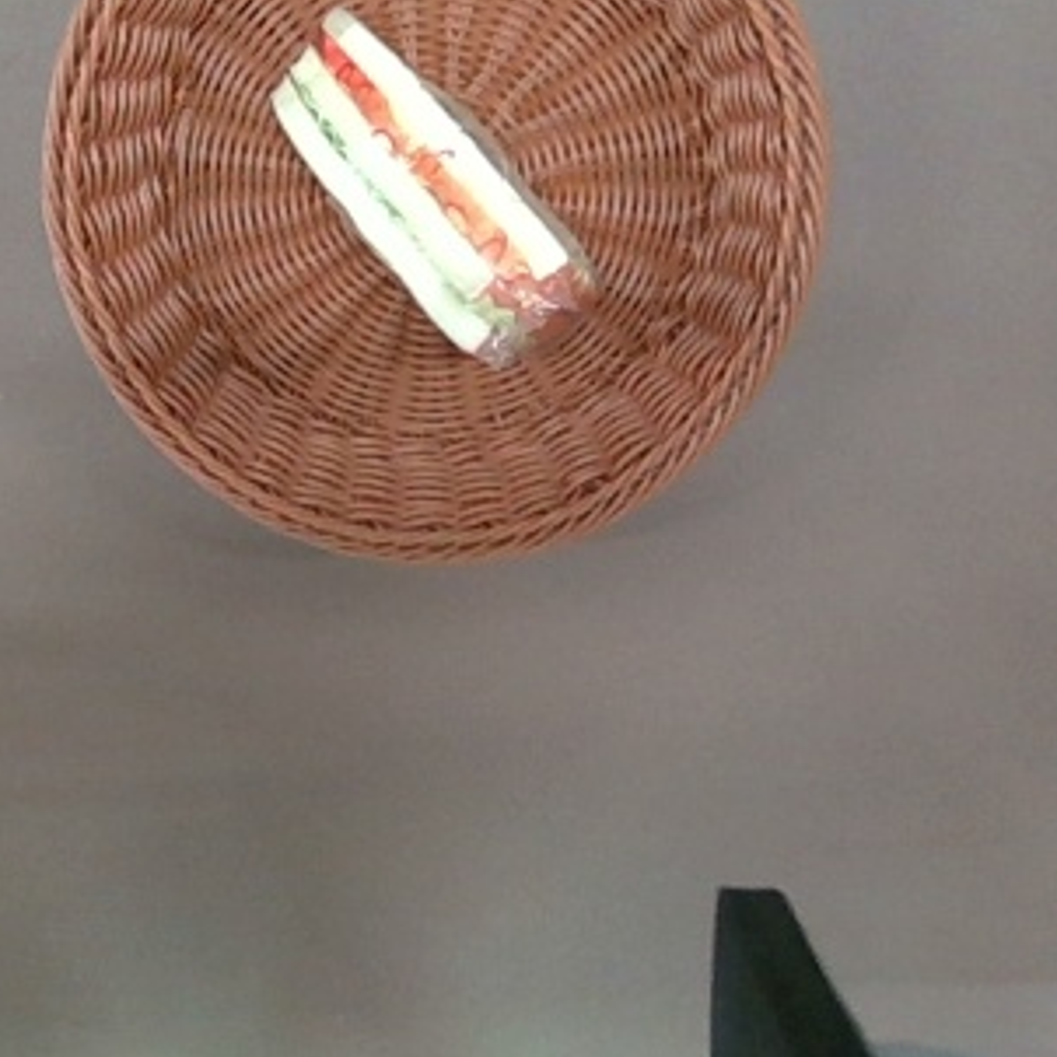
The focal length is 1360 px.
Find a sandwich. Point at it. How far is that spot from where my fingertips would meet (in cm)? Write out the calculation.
Where the fingertips would meet: pixel (325, 908), depth ~ 16.3 cm
Sandwich: pixel (428, 183), depth ~ 46.6 cm
Ahead = object depth - fingertip depth = 46.6 - 16.3 = 30.3 cm
Right of the fingertips ~ 1.3 cm
Down from the fingertips ~ -15.2 cm
Straight-line distance = sqrt(ahead**2 + right**2 + down**2) = sqrt(30.3**2 + 1.3**2 + (-15.2)**2) = 33.9 cm
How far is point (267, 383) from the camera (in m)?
0.573
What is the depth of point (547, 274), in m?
0.444
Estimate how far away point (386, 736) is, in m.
0.638
